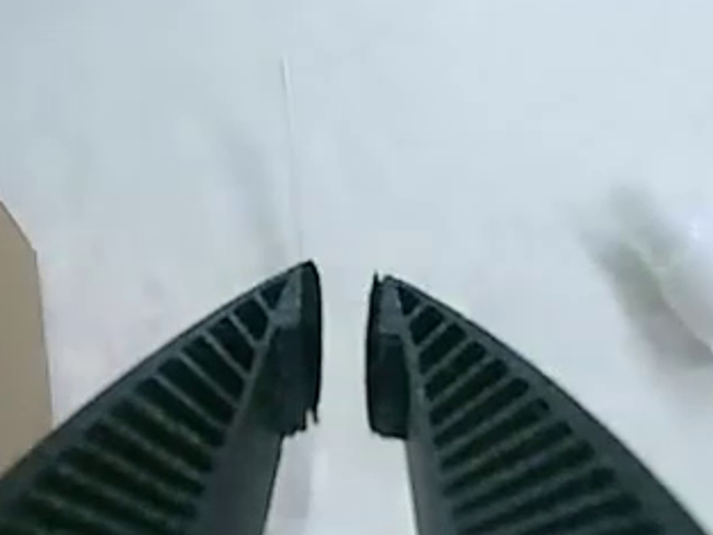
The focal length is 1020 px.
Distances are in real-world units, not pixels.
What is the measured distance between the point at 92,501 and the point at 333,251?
17.6cm

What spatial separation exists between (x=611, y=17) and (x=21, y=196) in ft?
0.597

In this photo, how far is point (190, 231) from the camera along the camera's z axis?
0.915 ft

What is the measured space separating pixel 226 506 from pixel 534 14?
23.7 centimetres

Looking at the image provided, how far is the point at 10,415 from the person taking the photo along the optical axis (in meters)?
0.211

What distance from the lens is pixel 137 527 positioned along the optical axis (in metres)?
0.095

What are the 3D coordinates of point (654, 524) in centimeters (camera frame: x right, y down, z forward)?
(2.7, 2.3, 9.4)

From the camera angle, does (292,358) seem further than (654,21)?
No

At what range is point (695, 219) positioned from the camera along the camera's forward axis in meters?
0.249

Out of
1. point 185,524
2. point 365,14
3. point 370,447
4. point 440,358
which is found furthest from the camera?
point 365,14

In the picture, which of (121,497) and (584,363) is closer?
(121,497)

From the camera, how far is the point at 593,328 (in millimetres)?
250

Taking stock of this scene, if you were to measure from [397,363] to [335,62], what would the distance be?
0.196 meters

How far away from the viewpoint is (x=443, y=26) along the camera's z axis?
1.026ft

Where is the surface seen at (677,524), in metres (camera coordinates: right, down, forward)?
(0.029, 0.023, 0.094)

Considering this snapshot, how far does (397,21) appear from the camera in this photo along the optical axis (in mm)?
316

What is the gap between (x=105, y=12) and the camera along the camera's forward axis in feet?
1.100

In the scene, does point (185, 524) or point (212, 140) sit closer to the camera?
point (185, 524)

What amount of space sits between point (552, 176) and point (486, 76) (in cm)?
4.2

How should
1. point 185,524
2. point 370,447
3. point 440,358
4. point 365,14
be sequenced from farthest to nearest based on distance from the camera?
point 365,14 → point 370,447 → point 440,358 → point 185,524

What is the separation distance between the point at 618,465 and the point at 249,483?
39mm

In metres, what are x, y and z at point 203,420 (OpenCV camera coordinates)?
(-0.016, 0.016, 0.109)

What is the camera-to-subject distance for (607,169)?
27.4cm
